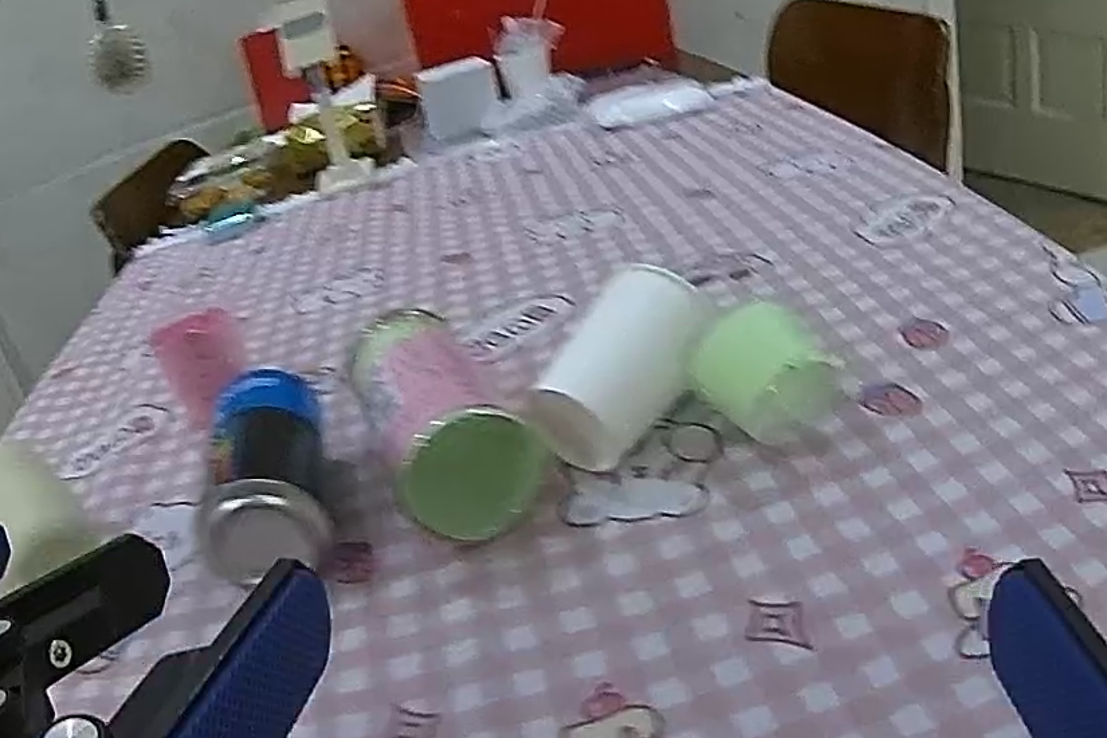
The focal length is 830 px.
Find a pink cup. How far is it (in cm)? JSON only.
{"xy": [200, 349], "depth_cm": 46.8}
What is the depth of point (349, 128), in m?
1.023
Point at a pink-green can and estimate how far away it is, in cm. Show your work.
Position in the image: (468, 464)
Opposite edges: (390, 467), (488, 387)
Span in the image = √((488 - 390)² + (467 - 387)²) = 127 px
True span ≈ 5.5 cm
Distance = focal length × true span / span in the image = 830 × 5.5 / 127 = 35.9 cm
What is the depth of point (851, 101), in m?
1.016
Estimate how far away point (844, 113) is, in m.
1.037
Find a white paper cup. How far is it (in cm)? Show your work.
Position in the image: (617, 373)
Opposite edges: (560, 457), (686, 281)
Span in the image = √((686 - 560)² + (457 - 281)²) = 216 px
True span ≈ 10.5 cm
Distance = focal length × true span / span in the image = 830 × 10.5 / 216 = 40.3 cm
